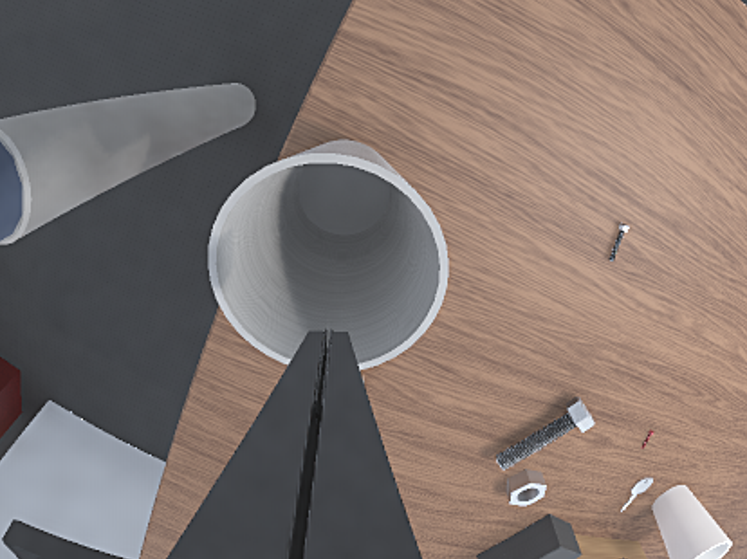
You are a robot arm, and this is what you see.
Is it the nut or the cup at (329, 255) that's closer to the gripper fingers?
the cup

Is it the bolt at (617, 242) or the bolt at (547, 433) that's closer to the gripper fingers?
the bolt at (617, 242)

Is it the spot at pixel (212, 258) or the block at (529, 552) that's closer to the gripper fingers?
the spot at pixel (212, 258)

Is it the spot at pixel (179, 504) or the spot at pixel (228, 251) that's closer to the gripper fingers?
the spot at pixel (228, 251)

